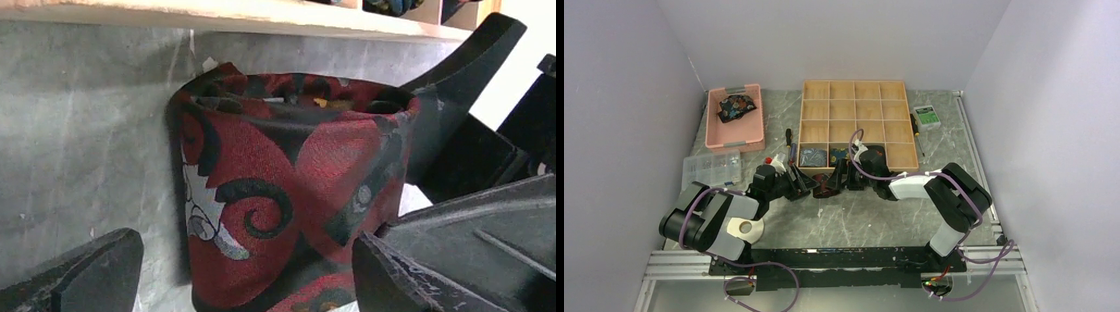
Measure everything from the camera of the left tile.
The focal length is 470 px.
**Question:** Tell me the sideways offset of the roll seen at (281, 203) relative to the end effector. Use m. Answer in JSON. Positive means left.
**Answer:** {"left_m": -0.012}

